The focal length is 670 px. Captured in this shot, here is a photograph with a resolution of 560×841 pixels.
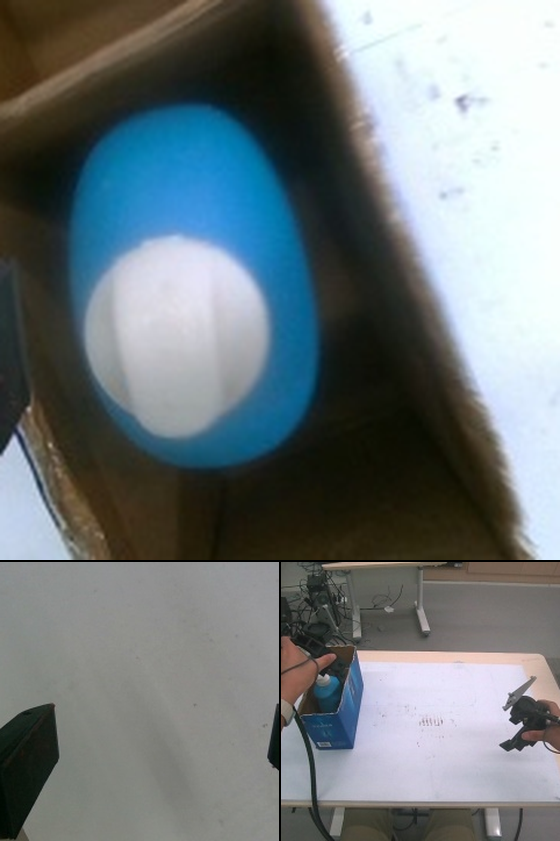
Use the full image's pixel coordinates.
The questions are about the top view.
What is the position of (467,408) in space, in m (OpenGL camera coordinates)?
(0.040, -0.028, -0.149)

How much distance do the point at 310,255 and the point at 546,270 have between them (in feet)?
0.354

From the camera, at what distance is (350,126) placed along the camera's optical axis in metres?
0.144

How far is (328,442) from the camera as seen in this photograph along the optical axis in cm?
29.7

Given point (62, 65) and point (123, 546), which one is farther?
point (62, 65)

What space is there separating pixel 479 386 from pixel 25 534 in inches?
8.90

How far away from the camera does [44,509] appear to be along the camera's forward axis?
31.8cm

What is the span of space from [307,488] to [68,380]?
117 mm

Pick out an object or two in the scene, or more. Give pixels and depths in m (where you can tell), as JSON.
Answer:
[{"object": "bottle", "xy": [194, 292]}, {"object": "cardboard divider", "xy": [96, 62], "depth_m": 0.140}]

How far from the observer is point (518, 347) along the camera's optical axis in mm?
314

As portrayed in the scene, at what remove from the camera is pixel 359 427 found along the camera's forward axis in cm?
30.2

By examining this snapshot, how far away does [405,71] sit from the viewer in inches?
11.90

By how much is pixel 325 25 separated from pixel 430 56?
0.179m

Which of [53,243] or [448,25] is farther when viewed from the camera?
[448,25]

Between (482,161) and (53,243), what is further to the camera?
(482,161)

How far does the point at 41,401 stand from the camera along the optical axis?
15.7 cm

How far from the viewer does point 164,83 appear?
18.4cm

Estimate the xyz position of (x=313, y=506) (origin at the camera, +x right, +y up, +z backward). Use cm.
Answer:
(1.1, -8.1, -24.3)
